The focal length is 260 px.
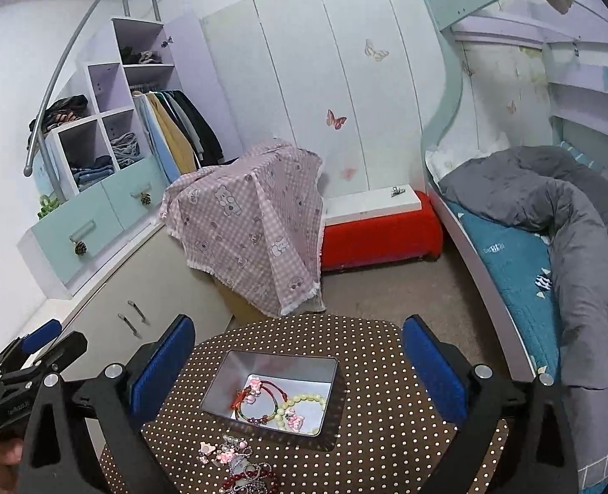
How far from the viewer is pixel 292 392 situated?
29.6 cm

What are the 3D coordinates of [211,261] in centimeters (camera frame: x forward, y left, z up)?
(115.5, 42.9, -6.8)

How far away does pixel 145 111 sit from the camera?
985 millimetres

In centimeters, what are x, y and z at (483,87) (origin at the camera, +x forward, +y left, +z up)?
(108.1, -111.1, 97.0)

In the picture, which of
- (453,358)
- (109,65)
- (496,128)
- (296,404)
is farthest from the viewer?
(496,128)

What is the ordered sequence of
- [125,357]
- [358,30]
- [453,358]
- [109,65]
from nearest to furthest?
1. [453,358]
2. [125,357]
3. [109,65]
4. [358,30]

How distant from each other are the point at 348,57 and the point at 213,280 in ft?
4.77

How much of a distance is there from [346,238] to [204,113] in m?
1.16

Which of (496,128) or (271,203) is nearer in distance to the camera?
(271,203)

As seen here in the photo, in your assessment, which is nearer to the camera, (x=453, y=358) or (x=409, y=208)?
(x=453, y=358)

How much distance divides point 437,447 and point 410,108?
158.2 centimetres

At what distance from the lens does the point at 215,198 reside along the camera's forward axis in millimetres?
992

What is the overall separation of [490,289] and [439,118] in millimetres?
1071

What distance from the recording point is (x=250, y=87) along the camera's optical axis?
1.35 metres

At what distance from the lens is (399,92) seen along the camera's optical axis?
4.092 feet

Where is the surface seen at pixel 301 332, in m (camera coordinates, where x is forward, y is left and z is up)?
(0.387, 0.003, -0.132)

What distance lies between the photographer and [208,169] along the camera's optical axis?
4.050 feet

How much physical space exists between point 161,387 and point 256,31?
1.73m

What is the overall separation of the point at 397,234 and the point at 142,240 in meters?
1.24

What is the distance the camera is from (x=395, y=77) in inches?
47.28

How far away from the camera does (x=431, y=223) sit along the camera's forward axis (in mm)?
1294

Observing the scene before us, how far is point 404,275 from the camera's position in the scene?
141.9cm

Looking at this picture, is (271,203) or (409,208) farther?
(409,208)
